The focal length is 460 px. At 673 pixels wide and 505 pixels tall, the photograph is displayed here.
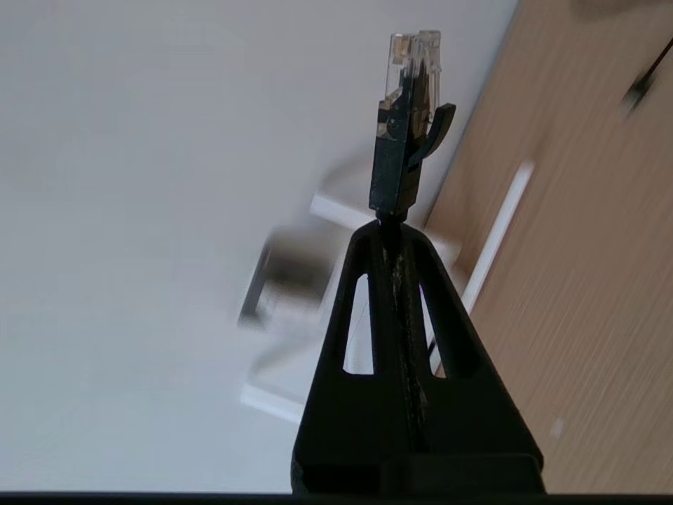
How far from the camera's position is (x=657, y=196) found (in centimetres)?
34.3

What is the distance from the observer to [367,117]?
492 millimetres

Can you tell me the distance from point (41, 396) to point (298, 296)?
28.0 cm

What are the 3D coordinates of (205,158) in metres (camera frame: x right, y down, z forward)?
(-0.127, -0.091, 0.442)

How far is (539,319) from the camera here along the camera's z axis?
0.410 metres

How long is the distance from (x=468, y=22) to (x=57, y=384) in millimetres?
579

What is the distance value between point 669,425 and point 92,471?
56.1cm

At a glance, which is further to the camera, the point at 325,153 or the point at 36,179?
the point at 325,153

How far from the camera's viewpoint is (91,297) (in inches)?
17.54

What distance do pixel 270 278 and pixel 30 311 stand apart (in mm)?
229

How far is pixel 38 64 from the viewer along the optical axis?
14.55 inches

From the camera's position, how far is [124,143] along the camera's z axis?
41.1 cm

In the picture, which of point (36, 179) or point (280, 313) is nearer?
point (36, 179)

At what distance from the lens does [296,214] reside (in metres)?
0.498

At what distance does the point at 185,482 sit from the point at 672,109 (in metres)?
0.639

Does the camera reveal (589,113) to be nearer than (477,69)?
Yes

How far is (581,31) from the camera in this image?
0.428m

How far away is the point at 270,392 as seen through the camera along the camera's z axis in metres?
0.567

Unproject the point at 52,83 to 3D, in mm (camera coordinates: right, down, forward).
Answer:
(-232, -139, 377)

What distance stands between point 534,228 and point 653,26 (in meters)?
0.192

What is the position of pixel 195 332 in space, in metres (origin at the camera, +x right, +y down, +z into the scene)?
(-0.155, 0.087, 0.500)
